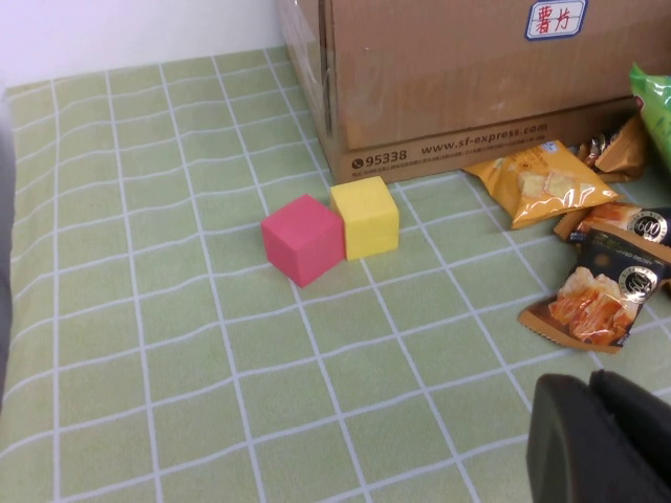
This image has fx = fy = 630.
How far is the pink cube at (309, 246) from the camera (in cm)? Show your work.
Physical span ≈ 5.0 cm
Edges: (282, 207), (326, 270)
Span in the image = √((326 - 282)² + (270 - 207)²) = 77 px
Depth = focal length · physical span / span in the image = 630 · 5.0 / 77 = 40.9 cm
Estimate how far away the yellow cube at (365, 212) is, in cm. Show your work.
Physical span ≈ 5.1 cm
Edges: (357, 180), (376, 254)
Span in the image = √((376 - 357)² + (254 - 180)²) = 76 px
Depth = focal length · physical span / span in the image = 630 · 5.1 / 76 = 42.3 cm
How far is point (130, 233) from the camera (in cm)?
45.3
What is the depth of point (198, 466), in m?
0.329
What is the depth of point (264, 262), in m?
0.427
